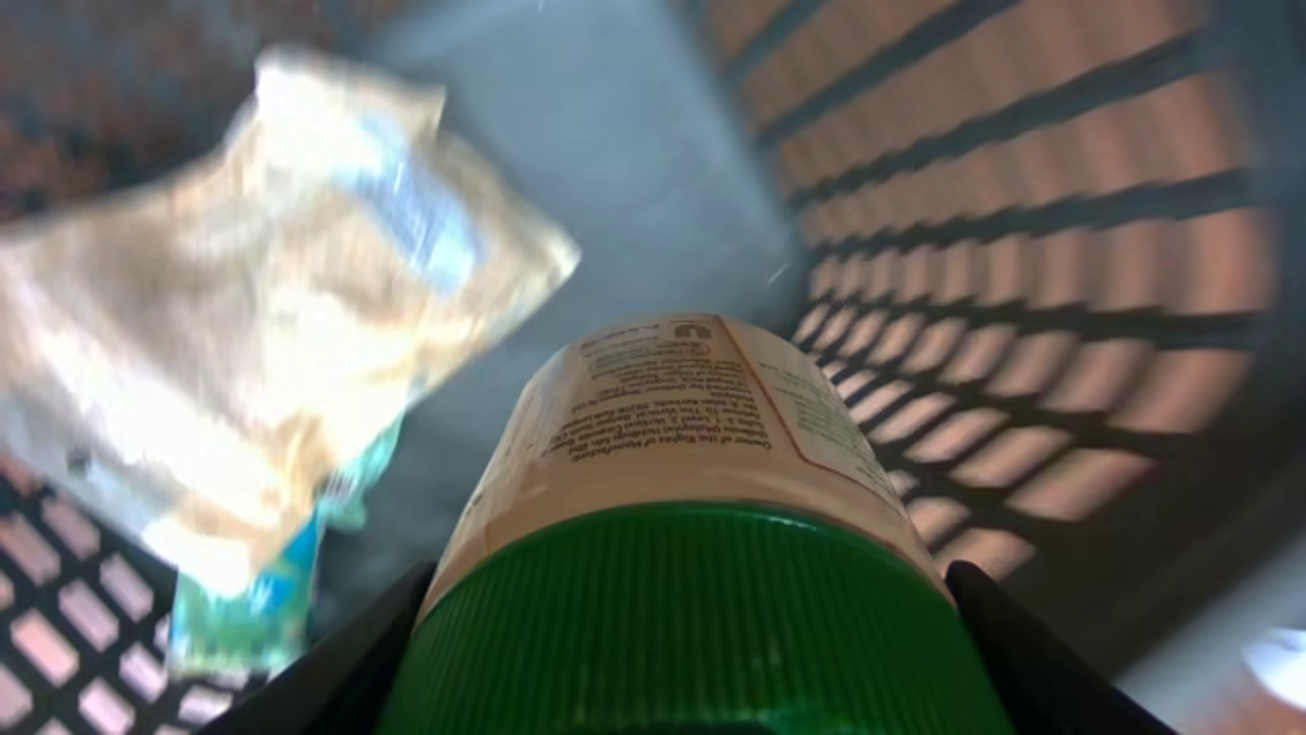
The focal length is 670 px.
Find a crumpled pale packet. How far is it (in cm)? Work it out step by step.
Position in the image: (247, 307)
Opposite edges: (50, 477), (441, 104)
Size in the image = √((441 − 50)² + (477 − 104)²) = 540 px
Physical size ≈ 21.8 cm
Distance = focal length × physical size / size in the image = 670 × 21.8 / 540 = 27.0 cm
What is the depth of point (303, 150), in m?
0.276
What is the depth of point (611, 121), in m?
0.336
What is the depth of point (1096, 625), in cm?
13.9
